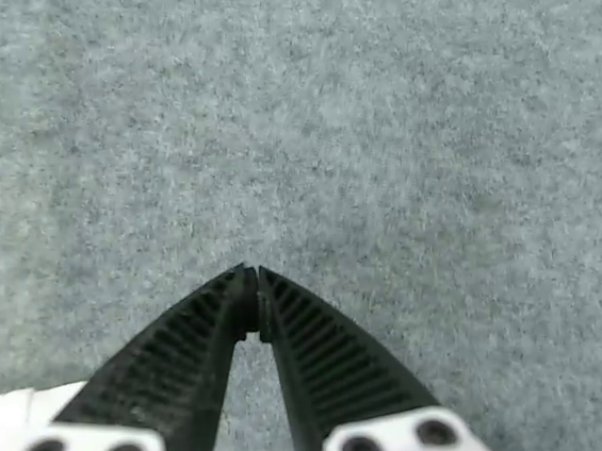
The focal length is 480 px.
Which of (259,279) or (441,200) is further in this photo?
(441,200)

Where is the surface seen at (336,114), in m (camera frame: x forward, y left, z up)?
(0.205, -0.015, 0.047)

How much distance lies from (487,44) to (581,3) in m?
0.060

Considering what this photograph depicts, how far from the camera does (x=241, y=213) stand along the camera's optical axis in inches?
7.35

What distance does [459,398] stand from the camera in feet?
0.586

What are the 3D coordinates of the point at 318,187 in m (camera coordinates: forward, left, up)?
(0.195, -0.007, 0.015)

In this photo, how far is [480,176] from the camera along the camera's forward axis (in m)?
0.208

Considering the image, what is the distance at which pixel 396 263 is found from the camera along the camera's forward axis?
190mm

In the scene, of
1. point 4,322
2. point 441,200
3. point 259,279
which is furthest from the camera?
point 441,200

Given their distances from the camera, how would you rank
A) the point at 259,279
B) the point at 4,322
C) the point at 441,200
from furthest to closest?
the point at 441,200, the point at 4,322, the point at 259,279

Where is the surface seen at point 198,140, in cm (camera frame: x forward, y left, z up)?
(19.2, 4.1, 3.4)

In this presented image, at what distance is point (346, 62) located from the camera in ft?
0.700

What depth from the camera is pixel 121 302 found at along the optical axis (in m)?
0.170

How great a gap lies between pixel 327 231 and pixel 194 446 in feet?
0.376

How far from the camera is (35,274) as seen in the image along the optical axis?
16.8 cm

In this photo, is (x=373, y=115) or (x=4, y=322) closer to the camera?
(x=4, y=322)

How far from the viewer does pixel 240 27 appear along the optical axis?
0.210 m

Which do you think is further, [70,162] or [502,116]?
[502,116]

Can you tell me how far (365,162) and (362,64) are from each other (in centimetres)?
4.7

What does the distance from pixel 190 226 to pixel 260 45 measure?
0.087 meters

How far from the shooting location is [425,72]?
21.8 centimetres

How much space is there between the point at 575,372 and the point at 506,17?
16.3 centimetres

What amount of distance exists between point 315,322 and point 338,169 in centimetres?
10.1
